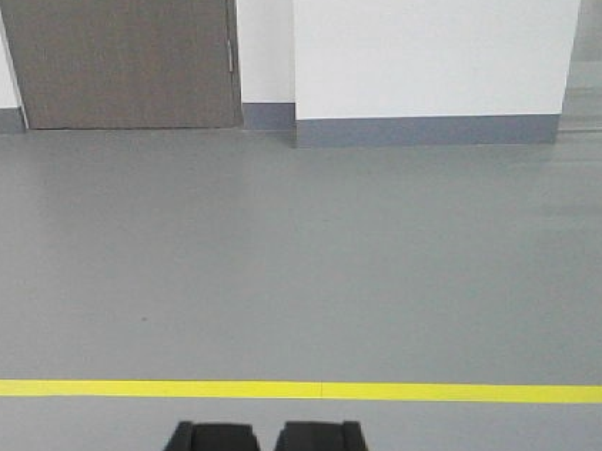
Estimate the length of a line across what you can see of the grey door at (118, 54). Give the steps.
Actual size ≈ 93.3 cm
Endpoints: (10, 54), (237, 54)
Size in the image = 237 - 10 = 227 px
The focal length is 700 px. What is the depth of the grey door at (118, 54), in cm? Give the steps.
Depth = focal length × actual size / size in the image = 700 × 93.3 / 227 = 287.7 cm
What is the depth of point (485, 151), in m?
2.580
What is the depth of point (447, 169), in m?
2.475
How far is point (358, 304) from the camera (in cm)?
178.5
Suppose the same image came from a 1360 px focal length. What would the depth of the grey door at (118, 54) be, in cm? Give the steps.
Depth = focal length × actual size / size in the image = 1360 × 93.3 / 227 = 559.0 cm
